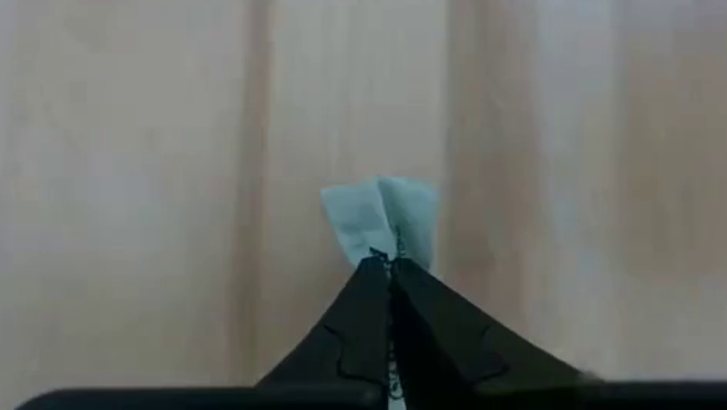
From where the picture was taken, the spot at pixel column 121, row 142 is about 10.1 centimetres away.
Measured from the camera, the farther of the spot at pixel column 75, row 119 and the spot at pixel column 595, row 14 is the spot at pixel column 595, row 14.
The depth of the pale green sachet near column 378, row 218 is 10.8 centimetres.
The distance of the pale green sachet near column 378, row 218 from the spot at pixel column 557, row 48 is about 6.3 centimetres.
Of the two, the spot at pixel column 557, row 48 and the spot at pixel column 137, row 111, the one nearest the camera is the spot at pixel column 137, row 111.
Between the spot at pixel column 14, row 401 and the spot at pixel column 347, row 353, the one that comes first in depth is the spot at pixel column 347, row 353.
